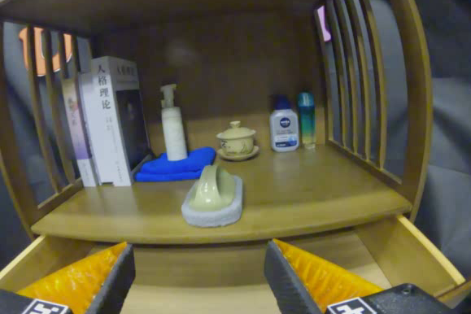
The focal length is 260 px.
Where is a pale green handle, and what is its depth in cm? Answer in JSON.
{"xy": [212, 197], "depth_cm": 29.6}
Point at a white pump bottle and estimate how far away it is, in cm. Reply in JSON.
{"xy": [172, 124], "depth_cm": 55.9}
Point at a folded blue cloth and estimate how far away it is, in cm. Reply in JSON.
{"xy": [177, 166], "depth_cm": 48.5}
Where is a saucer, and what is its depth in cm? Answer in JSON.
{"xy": [237, 158], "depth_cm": 53.2}
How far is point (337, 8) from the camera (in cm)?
36.2
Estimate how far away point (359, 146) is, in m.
0.420
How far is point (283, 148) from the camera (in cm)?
56.3
